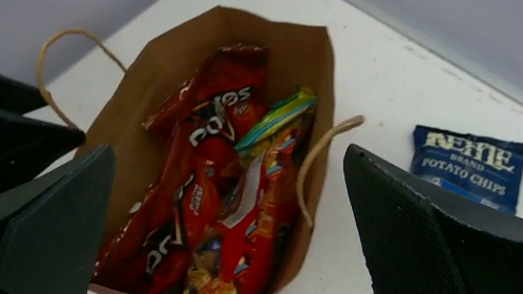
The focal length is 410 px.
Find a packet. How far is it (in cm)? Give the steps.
Location: (479, 167)
Opposite edges: (413, 160), (521, 178)
Apparent size = √((521 - 413)² + (178 - 160)²) = 109 px
Physical size ≈ 13.9 cm
Depth = focal length · physical size / apparent size = 410 · 13.9 / 109 = 52.3 cm
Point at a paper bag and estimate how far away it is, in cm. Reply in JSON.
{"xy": [301, 54], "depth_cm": 45.3}
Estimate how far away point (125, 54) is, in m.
0.754
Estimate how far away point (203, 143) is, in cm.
49.9
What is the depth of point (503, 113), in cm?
60.5
